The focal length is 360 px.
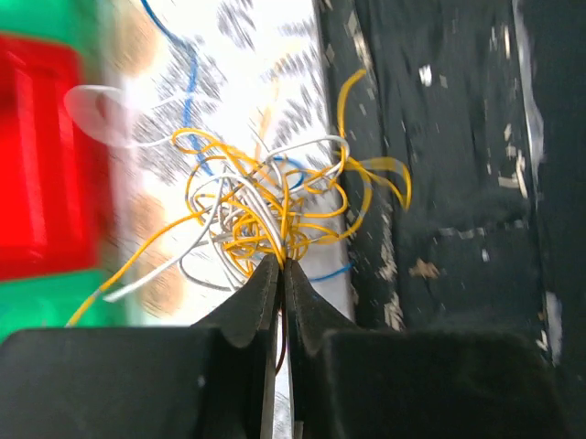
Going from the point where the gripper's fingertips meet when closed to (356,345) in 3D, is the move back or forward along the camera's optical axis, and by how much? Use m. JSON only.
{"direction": "back", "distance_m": 0.117}

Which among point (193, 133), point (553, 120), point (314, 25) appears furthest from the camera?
point (193, 133)

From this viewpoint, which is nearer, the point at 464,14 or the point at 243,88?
the point at 464,14

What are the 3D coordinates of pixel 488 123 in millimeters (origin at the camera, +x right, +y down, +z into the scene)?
(93, -46, 164)

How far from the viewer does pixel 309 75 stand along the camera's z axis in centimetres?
18.3

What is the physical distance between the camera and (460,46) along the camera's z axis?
165 mm

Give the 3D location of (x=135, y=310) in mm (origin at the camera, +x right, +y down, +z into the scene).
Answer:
(-95, 55, 225)

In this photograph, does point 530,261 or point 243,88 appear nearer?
point 530,261

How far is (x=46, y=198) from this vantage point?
185 millimetres

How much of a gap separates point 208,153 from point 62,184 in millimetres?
78

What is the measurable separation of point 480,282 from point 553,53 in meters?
0.10

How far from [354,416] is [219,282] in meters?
0.18

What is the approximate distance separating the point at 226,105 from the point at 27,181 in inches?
4.35

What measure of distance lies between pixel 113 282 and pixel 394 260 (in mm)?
165

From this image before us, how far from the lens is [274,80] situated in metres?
0.19

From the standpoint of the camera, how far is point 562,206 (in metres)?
0.16

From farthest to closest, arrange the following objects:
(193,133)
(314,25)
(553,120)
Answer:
(193,133) > (314,25) > (553,120)

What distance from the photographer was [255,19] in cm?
18.9

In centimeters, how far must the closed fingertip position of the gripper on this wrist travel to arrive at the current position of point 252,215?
2.6

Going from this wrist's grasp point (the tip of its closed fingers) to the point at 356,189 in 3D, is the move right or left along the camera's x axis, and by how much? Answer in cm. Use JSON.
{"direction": "right", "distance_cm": 3.8}

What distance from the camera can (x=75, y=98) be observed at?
19.1cm

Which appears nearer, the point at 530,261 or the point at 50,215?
the point at 530,261

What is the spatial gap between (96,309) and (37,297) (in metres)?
0.03

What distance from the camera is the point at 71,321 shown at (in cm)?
19.0

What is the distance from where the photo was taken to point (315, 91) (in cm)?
18.3

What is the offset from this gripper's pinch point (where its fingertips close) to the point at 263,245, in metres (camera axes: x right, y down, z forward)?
(-0.009, -0.008, 0.011)

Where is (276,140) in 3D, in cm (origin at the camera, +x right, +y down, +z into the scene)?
(-0.5, -4.4, 19.0)
